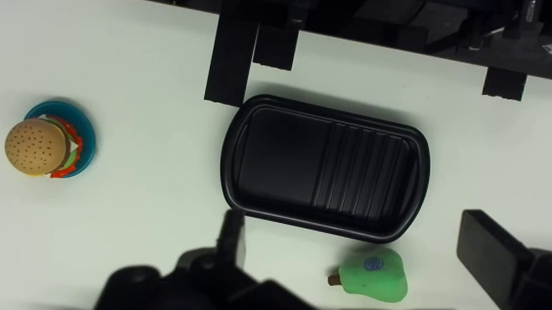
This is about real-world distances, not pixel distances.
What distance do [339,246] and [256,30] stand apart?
1.005ft

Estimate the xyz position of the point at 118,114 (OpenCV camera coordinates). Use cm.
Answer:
(-20.7, -5.3, 52.5)

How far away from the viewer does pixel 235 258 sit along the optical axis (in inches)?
4.84

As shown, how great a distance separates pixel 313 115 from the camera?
1.681 feet

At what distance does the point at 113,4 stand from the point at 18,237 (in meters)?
0.344

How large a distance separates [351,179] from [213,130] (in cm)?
19.3

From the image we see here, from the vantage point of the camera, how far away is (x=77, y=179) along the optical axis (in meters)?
0.537

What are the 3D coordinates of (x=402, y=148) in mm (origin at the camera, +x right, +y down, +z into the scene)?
(165, -9, 520)

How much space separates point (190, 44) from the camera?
0.513 metres

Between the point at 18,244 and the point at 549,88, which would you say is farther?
the point at 18,244

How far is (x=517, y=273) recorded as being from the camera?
0.123 metres

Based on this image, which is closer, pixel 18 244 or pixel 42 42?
pixel 42 42

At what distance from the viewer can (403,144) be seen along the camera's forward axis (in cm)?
51.9

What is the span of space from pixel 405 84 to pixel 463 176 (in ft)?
0.471

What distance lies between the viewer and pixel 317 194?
531mm

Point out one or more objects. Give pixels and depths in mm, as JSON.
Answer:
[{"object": "black pan", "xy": [282, 154], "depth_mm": 526}, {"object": "green pear", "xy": [377, 279], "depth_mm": 484}]

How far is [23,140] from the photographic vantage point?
0.468 metres
